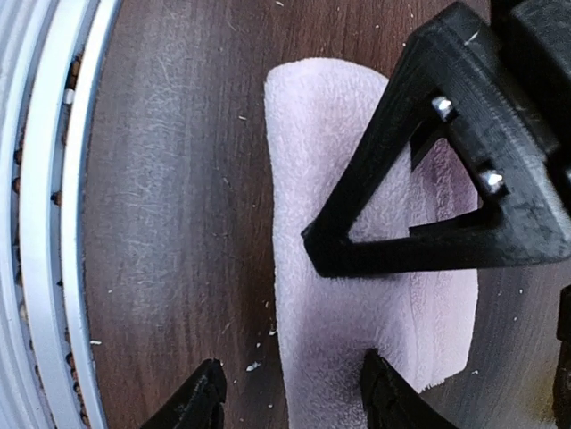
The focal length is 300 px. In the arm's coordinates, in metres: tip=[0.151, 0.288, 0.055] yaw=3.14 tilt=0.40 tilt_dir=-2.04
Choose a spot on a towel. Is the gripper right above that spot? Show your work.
Towel: at (345, 316)
Going straight down, the gripper lands at: (290, 363)
Gap right in the image ≈ 0.019 m
Gap up in the image ≈ 0.018 m
Image right, in the arm's axes = (cos(yaw), sin(yaw)) = (cos(3.14), sin(3.14)) = (-1.000, 0.002)
Image up, in the arm's axes = (-sin(yaw), cos(yaw)) = (-0.002, -1.000)
Move = gap right · image right + gap up · image up = 0.019 · (-1.000, 0.002) + 0.018 · (-0.002, -1.000) = (-0.019, -0.018) m
Target = tip + move = (0.151, 0.288) + (-0.019, -0.018) = (0.132, 0.270) m
Distance to move = √((-0.019)² + (-0.018)²) = 0.026 m
Lined up (within 0.02 m)? 0.026 ≥ 0.02, so no
